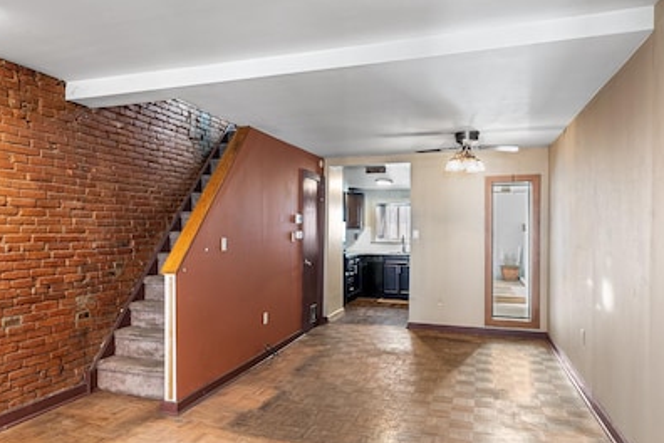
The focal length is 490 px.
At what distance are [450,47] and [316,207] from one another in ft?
13.1

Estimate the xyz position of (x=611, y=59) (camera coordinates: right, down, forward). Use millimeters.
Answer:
(1638, -953, 2993)

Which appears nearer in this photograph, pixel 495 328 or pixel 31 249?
pixel 31 249

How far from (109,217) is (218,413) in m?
1.90

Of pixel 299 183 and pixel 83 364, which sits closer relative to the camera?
pixel 83 364

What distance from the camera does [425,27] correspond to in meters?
2.75

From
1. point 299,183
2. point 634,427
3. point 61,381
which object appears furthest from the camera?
point 299,183

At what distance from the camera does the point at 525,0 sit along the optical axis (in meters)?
2.44

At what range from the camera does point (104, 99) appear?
12.2 feet

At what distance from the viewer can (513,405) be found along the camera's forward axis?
12.5 ft

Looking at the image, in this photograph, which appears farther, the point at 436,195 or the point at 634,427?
the point at 436,195

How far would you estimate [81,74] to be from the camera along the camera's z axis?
11.3ft

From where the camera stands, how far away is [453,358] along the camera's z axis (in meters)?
5.15

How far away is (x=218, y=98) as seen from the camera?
3.76m

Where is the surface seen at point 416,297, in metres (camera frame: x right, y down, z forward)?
(1.12, 1.03, 6.61)

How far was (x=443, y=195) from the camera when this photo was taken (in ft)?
21.4

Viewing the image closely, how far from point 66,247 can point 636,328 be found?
3854mm

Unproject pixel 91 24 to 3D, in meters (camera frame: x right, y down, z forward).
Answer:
(-1.34, -1.09, 2.63)

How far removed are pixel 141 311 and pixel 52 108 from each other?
1.86 m

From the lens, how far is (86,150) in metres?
3.82

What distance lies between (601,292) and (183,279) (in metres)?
3.06

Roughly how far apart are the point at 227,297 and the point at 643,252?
122 inches

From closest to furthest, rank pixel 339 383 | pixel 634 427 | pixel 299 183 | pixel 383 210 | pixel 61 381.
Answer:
1. pixel 634 427
2. pixel 61 381
3. pixel 339 383
4. pixel 299 183
5. pixel 383 210
